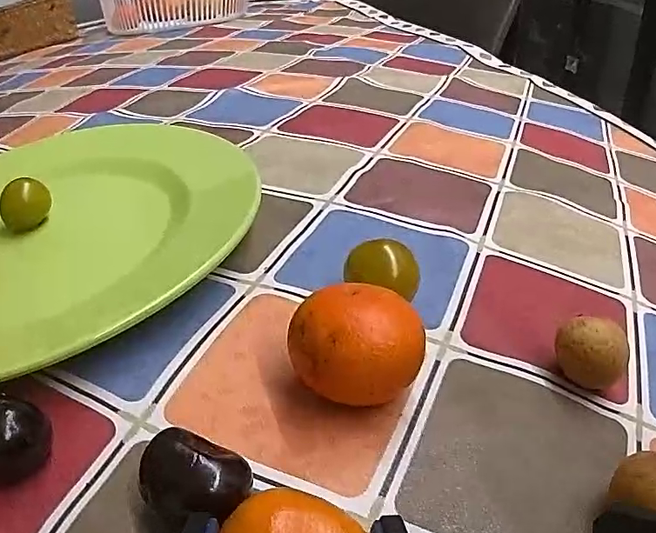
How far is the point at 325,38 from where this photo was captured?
2.113 feet

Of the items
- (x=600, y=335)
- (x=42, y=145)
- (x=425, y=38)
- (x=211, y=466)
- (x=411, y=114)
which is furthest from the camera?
(x=425, y=38)

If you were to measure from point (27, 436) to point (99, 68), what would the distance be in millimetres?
546

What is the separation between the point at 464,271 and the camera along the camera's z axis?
22.5 cm

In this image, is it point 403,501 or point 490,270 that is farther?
point 490,270

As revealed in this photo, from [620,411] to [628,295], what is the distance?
0.256 ft

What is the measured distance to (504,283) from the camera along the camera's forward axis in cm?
21.9

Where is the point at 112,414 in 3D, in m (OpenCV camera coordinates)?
(-0.069, 0.045, 0.155)

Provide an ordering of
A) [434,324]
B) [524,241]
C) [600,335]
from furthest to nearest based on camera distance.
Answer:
1. [524,241]
2. [434,324]
3. [600,335]

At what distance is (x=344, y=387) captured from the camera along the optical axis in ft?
0.475

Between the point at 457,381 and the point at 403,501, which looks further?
the point at 457,381

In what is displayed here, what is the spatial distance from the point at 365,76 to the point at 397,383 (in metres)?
0.395

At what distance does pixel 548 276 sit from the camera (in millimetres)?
227

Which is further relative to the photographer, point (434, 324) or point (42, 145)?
point (42, 145)

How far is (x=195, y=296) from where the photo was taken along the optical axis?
0.204m

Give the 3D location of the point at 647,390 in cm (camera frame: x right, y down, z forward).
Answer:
(12.2, 4.0, 17.3)

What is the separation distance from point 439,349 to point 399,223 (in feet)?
0.284

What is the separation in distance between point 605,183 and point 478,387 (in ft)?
0.759

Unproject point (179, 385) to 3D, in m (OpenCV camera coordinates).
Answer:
(-0.048, 0.038, 0.166)

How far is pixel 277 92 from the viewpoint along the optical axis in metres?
0.427

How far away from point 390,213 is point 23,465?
0.196 m

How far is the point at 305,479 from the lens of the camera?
13.9 centimetres

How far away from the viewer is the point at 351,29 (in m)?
0.719
